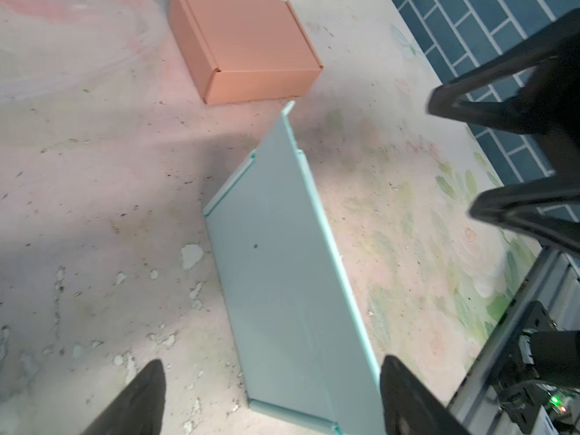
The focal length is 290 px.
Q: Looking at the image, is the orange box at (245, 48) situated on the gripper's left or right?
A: Left.
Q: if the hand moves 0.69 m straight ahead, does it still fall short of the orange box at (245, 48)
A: No.
